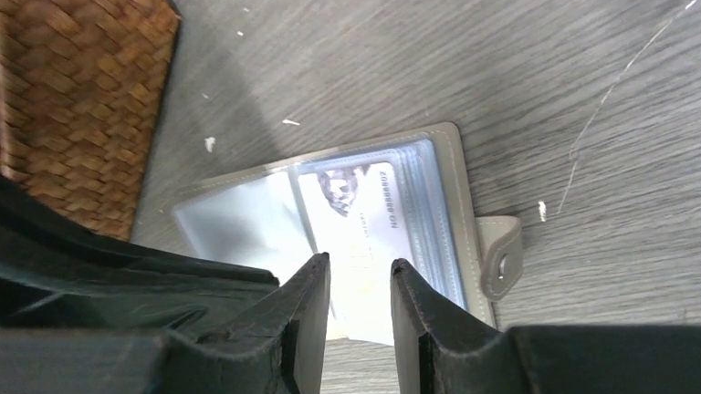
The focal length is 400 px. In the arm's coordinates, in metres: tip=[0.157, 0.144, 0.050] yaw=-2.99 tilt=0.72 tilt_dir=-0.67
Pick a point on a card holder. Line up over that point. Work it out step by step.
Card holder: at (364, 201)
Going straight down, the gripper lands at: (398, 236)
Offset right in the picture ≈ -0.017 m
Offset up in the picture ≈ 0.015 m
Picture right, in the arm's axes = (cos(yaw), sin(yaw)) = (cos(-2.99), sin(-2.99)) = (-0.989, -0.151)
Picture up, in the arm's axes = (-sin(yaw), cos(yaw)) = (0.151, -0.989)
Move = offset right * picture right + offset up * picture up = -0.017 * (-0.989, -0.151) + 0.015 * (0.151, -0.989) = (0.019, -0.012) m
Target = tip + move = (0.157, 0.144) + (0.019, -0.012) = (0.176, 0.132) m
Length of the move = sqrt(0.019^2 + (-0.012)^2) = 0.022 m
Lined up before the move (within 0.02 m)? 0.022 >= 0.02, so no
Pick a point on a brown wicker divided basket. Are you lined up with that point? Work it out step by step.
Brown wicker divided basket: at (79, 47)
Going straight down, the gripper lands at: (398, 236)
Offset right in the picture ≈ -0.142 m
Offset up in the picture ≈ 0.079 m
Picture right, in the arm's axes = (cos(yaw), sin(yaw)) = (cos(-2.99), sin(-2.99)) = (-0.989, -0.151)
Picture up, in the arm's axes = (-sin(yaw), cos(yaw)) = (0.151, -0.989)
Move = offset right * picture right + offset up * picture up = -0.142 * (-0.989, -0.151) + 0.079 * (0.151, -0.989) = (0.152, -0.057) m
Target = tip + move = (0.157, 0.144) + (0.152, -0.057) = (0.309, 0.087) m
Length of the move = sqrt(0.152^2 + (-0.057)^2) = 0.162 m
Lined up (within 0.02 m)? 0.162 >= 0.02, so no
